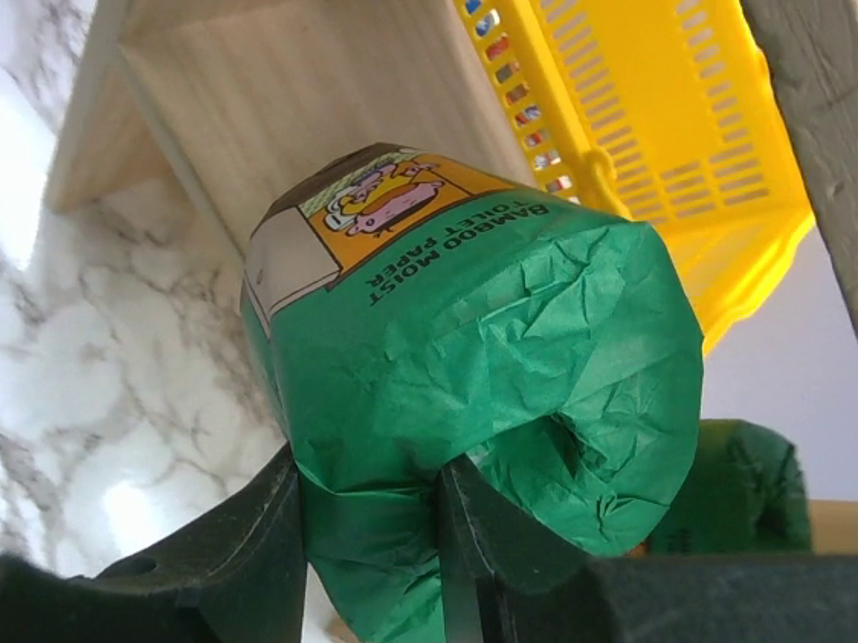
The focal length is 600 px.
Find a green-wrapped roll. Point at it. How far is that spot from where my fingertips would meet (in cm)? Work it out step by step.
Where the fingertips would meet: at (374, 449), depth ~ 14.9 cm
Green-wrapped roll: at (441, 312), depth ~ 11.0 cm
Ahead = object depth - fingertip depth = 11.0 - 14.9 = -3.9 cm
Right of the fingertips ~ 1.4 cm
Down from the fingertips ~ -3.0 cm
Distance = sqrt(ahead**2 + right**2 + down**2) = sqrt((-3.9)**2 + 1.4**2 + (-3.0)**2) = 5.1 cm
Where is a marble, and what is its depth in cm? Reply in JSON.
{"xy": [87, 411], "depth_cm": 40.3}
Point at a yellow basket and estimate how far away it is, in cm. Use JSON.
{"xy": [637, 103], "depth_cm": 61.3}
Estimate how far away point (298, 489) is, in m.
0.114
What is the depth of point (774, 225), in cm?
56.0
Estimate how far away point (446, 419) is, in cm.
11.5
